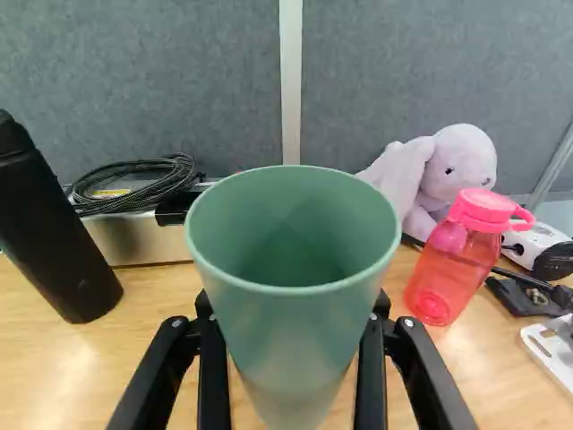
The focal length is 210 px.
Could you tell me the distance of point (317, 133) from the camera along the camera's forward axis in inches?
19.99

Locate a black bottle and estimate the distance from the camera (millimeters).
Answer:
[54,233], 223 millimeters

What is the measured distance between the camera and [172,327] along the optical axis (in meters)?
0.115

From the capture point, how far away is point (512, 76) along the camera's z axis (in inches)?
19.72

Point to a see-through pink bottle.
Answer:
(456, 260)

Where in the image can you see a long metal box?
[148, 236]

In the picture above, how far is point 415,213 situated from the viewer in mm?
390

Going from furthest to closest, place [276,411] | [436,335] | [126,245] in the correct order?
[126,245]
[436,335]
[276,411]

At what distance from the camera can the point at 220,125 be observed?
46.5 centimetres

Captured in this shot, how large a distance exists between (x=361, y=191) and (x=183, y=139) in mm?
493

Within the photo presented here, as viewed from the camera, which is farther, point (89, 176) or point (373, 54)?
point (373, 54)

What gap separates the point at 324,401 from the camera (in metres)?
0.109

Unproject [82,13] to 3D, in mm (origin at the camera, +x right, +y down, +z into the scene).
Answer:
(-357, -353, 332)

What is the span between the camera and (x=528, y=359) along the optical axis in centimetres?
24.2

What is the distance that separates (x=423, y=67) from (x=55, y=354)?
794 mm

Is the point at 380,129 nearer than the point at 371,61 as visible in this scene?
No

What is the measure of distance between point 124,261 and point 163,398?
1.114ft

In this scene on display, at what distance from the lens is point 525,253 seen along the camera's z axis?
34.1 centimetres

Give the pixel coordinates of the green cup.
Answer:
[295,290]

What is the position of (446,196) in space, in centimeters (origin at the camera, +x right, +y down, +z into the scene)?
(24.9, -4.5, 34.8)

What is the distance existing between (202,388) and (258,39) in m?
0.519
